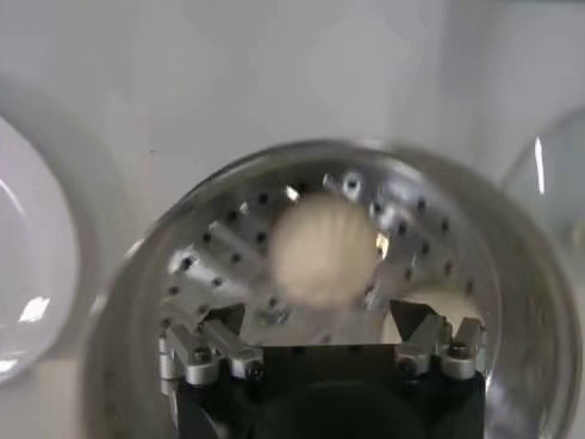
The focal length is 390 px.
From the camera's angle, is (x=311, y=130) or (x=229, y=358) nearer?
(x=229, y=358)

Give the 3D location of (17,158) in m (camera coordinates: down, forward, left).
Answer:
(-0.056, 0.371, 0.254)

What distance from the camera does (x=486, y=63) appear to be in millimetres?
404

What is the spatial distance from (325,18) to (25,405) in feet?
1.716

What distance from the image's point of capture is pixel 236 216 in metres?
0.266

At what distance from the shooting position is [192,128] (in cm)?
39.7

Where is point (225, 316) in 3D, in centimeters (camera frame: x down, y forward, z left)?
(4.6, 18.8, 3.2)

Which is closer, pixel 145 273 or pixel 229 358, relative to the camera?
pixel 229 358

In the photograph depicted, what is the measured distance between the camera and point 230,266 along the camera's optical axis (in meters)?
0.277

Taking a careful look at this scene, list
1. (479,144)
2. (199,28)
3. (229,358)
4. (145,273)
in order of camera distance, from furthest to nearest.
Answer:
(479,144)
(199,28)
(145,273)
(229,358)

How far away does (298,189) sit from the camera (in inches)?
10.29

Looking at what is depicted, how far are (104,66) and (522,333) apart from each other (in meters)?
0.423

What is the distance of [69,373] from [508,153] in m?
0.544

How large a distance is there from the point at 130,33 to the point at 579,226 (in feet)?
1.739

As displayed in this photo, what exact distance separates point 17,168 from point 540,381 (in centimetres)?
47.1

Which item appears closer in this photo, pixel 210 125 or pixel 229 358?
pixel 229 358

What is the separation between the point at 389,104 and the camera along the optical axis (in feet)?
1.331

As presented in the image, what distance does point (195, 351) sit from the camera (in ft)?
0.496

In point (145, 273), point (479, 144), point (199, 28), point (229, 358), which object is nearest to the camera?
point (229, 358)

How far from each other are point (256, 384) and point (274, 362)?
0.014 m

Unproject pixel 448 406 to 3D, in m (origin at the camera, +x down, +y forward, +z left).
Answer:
(0.063, 0.129, -0.053)

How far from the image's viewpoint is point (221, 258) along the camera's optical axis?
272 mm

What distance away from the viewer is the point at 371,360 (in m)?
0.150
